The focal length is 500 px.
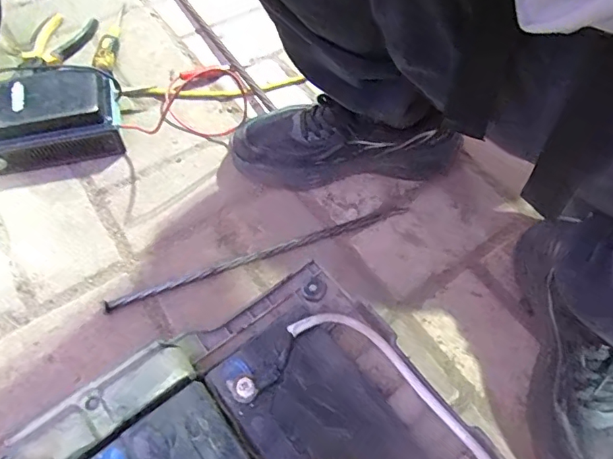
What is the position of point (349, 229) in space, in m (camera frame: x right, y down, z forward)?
(0.048, -0.001, 0.560)

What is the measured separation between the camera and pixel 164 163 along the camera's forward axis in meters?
0.603

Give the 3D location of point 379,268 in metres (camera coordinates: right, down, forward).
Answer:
(0.078, 0.041, 0.539)

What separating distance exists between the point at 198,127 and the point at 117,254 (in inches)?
7.85

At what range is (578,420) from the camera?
418 millimetres

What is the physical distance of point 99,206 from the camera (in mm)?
569

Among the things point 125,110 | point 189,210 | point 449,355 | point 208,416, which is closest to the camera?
point 208,416

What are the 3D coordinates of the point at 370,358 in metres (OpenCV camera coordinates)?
(0.042, 0.083, 0.332)

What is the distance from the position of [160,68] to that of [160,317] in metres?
0.364

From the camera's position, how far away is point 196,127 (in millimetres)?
639

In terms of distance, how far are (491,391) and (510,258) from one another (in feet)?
0.472

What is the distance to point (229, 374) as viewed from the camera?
0.307 m

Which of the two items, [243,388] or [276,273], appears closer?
[243,388]

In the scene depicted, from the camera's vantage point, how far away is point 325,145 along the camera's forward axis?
54.0 cm

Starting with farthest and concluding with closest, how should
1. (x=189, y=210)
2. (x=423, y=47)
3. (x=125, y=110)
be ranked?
(x=125, y=110), (x=189, y=210), (x=423, y=47)

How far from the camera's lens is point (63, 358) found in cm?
48.0

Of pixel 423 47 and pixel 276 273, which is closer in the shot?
pixel 423 47

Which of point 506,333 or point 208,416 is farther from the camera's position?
point 506,333

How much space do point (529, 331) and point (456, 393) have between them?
0.102m

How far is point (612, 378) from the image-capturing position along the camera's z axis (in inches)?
15.89

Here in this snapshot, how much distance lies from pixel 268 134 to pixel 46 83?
0.272 metres

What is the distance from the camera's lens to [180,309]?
0.513 m

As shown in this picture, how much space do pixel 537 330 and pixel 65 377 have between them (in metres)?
0.453
